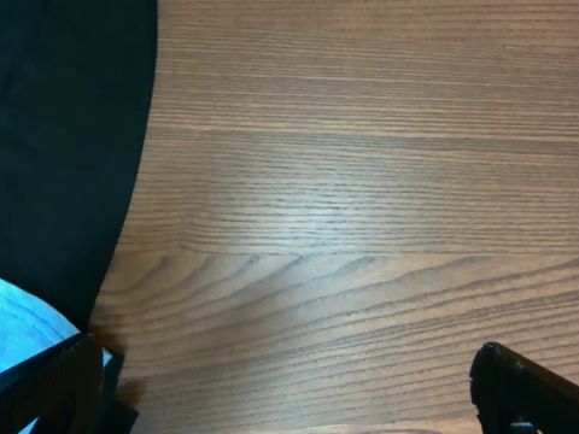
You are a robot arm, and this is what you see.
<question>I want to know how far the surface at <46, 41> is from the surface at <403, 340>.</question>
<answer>31.7 centimetres</answer>
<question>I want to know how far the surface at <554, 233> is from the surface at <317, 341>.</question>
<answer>20.9 centimetres</answer>
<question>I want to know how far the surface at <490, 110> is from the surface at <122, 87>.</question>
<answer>28.0 centimetres</answer>
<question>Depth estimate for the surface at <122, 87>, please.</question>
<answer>26.8 centimetres</answer>
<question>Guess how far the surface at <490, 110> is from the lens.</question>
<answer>31.4 centimetres</answer>
